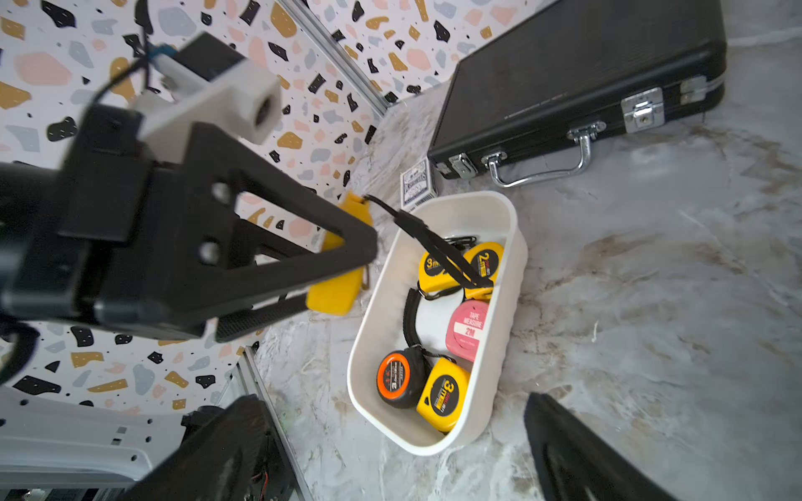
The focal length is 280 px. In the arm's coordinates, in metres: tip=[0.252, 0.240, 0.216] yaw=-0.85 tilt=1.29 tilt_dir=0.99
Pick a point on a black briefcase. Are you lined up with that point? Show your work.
Black briefcase: at (602, 68)
Spot straight below the gripper: (578, 468)
Error right in the image: about 0.153 m
Error up in the image: about 0.281 m
Image right, in the arm's axes = (cos(yaw), sin(yaw)) = (cos(-0.85), sin(-0.85)) = (0.660, -0.751)
Image up, in the arm's axes = (-sin(yaw), cos(yaw)) = (0.751, 0.660)
Move = error right * image right + error up * image up = 0.153 * (0.660, -0.751) + 0.281 * (0.751, 0.660) = (0.312, 0.071) m
Target = tip + move = (0.252, 0.240) + (0.312, 0.071) = (0.564, 0.311) m
Length of the move = sqrt(0.312^2 + 0.071^2) = 0.320 m
Lined up (within 0.02 m)? 0.320 >= 0.02, so no
